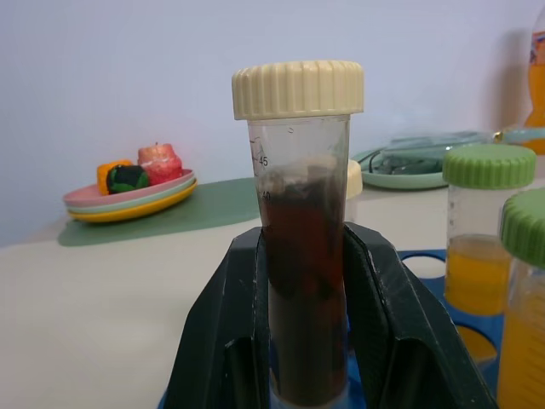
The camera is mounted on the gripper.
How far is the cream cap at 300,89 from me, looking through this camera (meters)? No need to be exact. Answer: approximately 0.07 meters
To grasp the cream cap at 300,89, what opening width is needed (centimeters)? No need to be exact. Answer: approximately 1 centimeter
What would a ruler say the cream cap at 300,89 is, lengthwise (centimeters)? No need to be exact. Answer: approximately 3 centimeters
